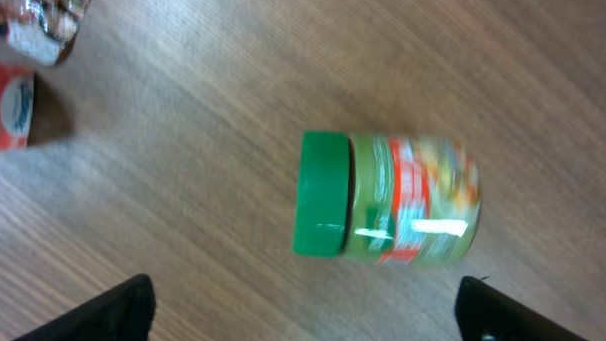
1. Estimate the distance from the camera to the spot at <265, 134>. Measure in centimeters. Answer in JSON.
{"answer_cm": 20.3}
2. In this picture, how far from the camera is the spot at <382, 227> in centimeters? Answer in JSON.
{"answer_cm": 14.0}
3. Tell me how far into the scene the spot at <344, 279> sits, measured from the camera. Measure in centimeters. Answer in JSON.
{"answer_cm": 21.6}
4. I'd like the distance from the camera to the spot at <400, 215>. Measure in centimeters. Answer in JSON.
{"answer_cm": 13.9}
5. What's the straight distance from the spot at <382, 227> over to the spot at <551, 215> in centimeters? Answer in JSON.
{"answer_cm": 14.6}
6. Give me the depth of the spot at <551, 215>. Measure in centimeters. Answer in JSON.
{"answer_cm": 20.9}
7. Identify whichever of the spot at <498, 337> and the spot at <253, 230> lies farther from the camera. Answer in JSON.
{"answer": "spot at <253, 230>"}
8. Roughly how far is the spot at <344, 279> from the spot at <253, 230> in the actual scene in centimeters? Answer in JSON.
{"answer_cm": 6.9}
